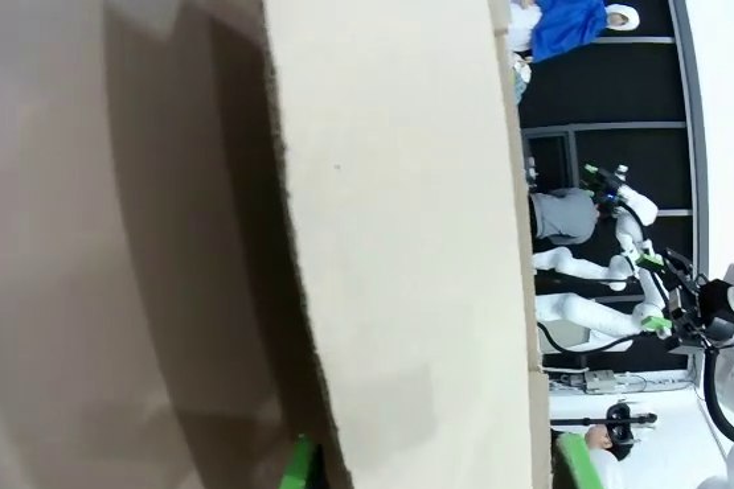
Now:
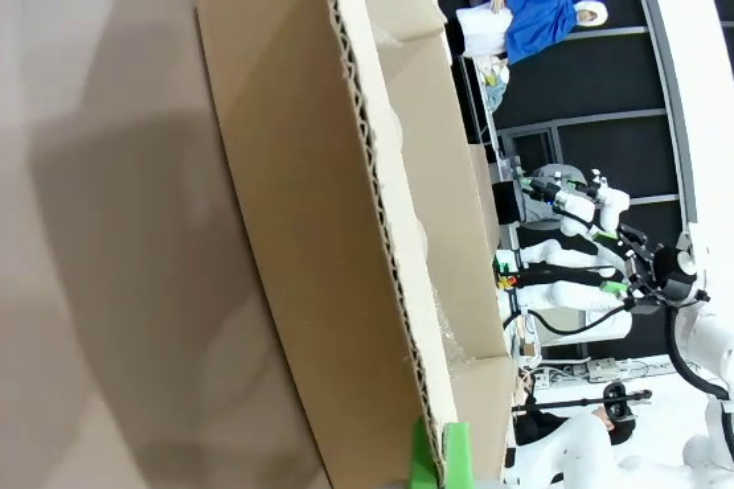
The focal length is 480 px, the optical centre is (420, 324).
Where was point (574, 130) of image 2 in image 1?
[591, 136]
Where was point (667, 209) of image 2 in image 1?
[679, 224]
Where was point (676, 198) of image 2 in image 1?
[689, 214]
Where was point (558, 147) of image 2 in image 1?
[574, 152]
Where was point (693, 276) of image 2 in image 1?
out of view
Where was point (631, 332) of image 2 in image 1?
[632, 346]
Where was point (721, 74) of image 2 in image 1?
out of view
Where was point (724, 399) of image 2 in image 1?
out of view
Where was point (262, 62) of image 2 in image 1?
out of view
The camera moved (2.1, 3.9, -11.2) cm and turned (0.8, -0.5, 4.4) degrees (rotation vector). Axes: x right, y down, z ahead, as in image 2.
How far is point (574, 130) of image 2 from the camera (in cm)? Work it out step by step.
Same point in image 1: (591, 136)
Lens distortion: too large to triangulate
Depth: about 425.2 cm
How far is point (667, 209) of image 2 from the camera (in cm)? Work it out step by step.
Same point in image 1: (679, 224)
Lens distortion: too large to triangulate
Depth: about 431.0 cm
